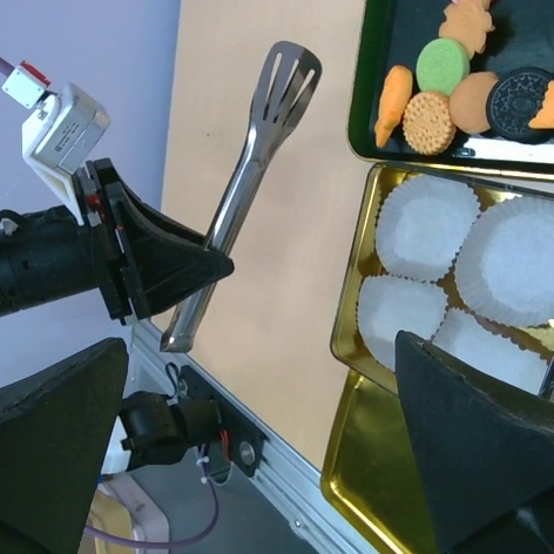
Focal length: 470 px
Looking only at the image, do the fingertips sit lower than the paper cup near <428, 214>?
yes
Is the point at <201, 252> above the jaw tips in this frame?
yes
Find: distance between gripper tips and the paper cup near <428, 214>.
roughly 0.273 meters
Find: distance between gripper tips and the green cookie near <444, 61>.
roughly 0.299 meters
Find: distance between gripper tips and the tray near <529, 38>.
roughly 0.305 meters
